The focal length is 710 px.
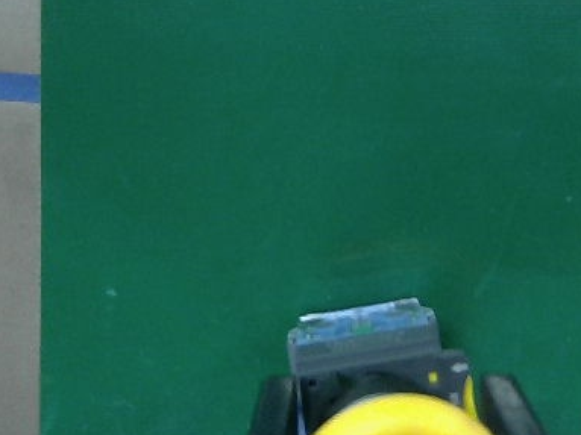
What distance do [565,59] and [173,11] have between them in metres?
0.100

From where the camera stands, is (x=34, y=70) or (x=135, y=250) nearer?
(x=135, y=250)

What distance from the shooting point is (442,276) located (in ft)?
0.601

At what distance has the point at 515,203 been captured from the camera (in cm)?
17.8

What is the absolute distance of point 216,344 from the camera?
192 mm

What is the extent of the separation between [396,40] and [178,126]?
2.37 inches

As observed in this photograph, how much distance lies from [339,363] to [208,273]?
4.5 centimetres

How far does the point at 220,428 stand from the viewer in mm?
196

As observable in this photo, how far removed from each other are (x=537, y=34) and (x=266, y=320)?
10.2cm

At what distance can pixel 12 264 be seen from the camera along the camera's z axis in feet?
0.886

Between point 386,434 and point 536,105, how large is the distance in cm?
9.2

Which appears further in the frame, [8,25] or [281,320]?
[8,25]

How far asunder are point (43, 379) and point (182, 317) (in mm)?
41

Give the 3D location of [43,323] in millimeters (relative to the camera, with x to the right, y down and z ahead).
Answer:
(-65, 28, 193)

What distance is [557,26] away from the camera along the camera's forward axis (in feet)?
0.559

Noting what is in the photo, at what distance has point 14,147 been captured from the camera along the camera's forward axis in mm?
263

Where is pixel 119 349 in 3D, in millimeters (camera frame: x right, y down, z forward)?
(-45, 35, 194)

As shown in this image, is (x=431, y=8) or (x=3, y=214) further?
(x=3, y=214)

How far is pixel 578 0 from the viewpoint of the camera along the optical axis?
16.9cm

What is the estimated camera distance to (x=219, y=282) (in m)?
0.189

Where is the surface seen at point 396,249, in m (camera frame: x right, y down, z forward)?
(0.028, 0.008, 0.183)
